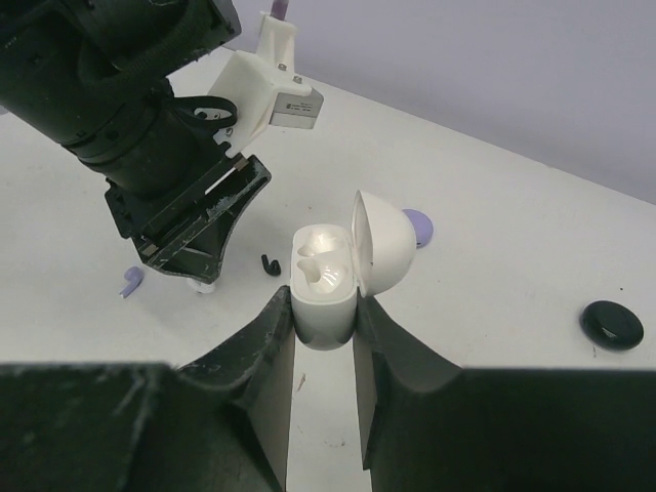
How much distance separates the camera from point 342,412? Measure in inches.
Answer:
12.1 inches or so.
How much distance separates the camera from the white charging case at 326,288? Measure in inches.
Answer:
4.7 inches or so.
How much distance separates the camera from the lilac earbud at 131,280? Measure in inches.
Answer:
14.9 inches or so.
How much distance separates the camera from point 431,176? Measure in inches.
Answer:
20.8 inches or so.
